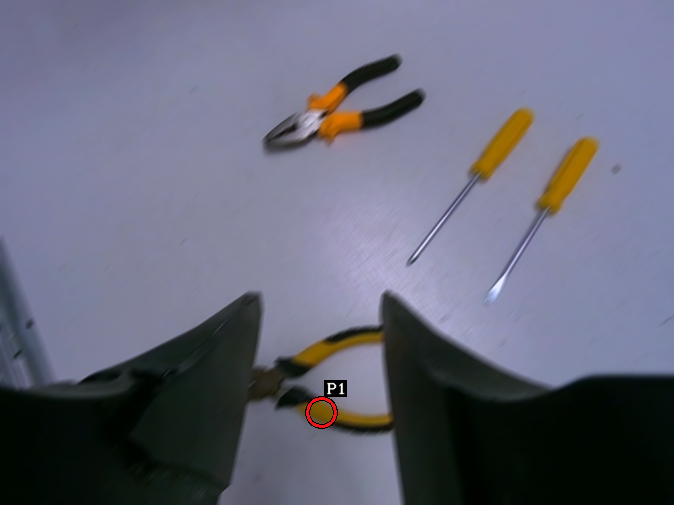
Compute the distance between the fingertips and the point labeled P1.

Roughly 171 millimeters.

